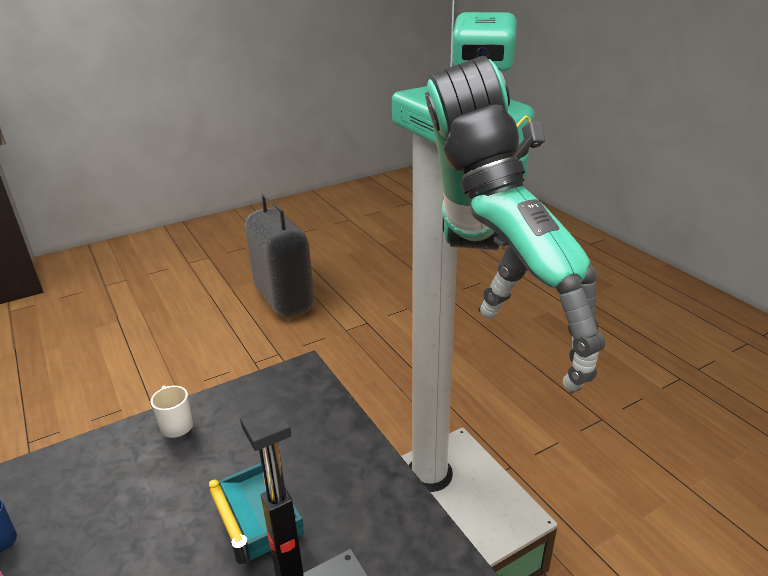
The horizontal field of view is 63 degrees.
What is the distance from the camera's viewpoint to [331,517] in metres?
1.226

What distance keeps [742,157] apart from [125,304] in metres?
3.501

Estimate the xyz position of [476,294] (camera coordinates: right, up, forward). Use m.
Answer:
(0.540, -0.038, 3.649)

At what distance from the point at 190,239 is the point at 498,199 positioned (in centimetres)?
398.4

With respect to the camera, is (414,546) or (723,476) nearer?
(414,546)

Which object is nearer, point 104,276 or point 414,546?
point 414,546

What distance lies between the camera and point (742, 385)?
115.38 inches

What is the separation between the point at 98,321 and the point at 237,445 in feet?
8.091

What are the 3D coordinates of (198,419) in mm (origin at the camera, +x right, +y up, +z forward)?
(-435, -309, 1467)

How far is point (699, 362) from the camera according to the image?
3.080 metres

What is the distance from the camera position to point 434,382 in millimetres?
1850

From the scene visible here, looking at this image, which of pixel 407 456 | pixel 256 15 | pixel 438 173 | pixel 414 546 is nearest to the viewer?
pixel 414 546

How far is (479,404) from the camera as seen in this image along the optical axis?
2.862 metres

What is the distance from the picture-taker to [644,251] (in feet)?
13.215

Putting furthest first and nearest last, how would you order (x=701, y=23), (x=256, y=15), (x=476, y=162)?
(x=256, y=15), (x=701, y=23), (x=476, y=162)

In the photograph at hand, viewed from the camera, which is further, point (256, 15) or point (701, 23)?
point (256, 15)

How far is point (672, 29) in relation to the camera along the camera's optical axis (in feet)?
11.237

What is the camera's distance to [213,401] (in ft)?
4.982

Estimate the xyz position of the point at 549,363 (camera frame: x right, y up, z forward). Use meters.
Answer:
(0.821, -0.374, 3.099)

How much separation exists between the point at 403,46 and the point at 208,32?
1.521 metres

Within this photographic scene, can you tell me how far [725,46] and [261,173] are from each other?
10.168ft

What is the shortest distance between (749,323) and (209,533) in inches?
124.06

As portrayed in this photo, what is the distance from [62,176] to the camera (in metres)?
4.025
